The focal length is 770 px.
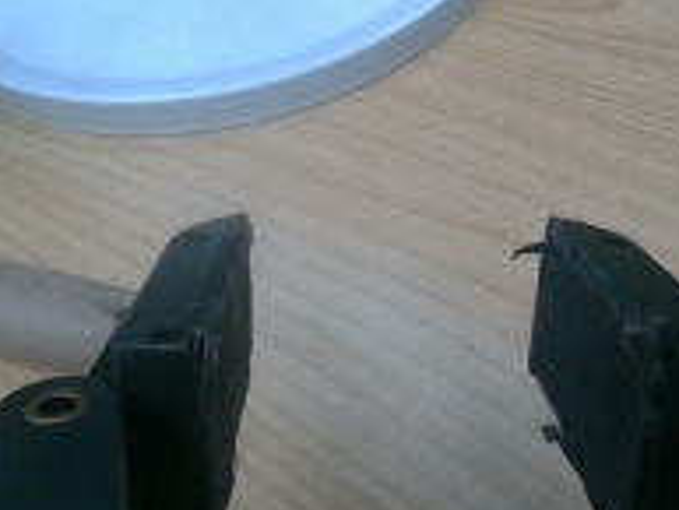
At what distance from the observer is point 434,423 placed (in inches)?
6.14

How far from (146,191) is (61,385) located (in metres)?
0.135

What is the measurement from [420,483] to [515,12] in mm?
150

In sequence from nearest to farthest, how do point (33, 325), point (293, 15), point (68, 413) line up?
point (68, 413)
point (33, 325)
point (293, 15)

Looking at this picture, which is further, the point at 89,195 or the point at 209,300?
the point at 89,195

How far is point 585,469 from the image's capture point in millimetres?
90

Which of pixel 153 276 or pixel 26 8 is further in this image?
pixel 26 8

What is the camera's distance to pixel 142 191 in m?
0.202

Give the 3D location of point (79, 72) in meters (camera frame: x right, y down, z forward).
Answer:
(-0.075, -0.053, 0.218)

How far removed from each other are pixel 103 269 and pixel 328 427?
71 millimetres

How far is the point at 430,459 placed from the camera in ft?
0.498

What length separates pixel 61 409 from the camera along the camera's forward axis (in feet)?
0.232

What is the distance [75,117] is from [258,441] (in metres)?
0.113

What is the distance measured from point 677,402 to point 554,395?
2.6 centimetres

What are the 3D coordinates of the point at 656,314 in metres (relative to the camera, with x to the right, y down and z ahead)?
(0.032, 0.006, 0.077)

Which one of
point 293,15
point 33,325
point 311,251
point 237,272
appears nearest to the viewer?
point 237,272

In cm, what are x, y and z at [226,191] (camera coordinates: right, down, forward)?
(-3.0, -1.7, 19.9)

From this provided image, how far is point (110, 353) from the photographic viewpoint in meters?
0.073

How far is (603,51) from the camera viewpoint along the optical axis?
21.8 cm

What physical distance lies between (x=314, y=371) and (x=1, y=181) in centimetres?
10.9

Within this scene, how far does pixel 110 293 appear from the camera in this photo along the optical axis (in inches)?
6.46

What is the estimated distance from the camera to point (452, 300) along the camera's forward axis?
0.568 ft

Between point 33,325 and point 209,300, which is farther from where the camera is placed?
point 33,325
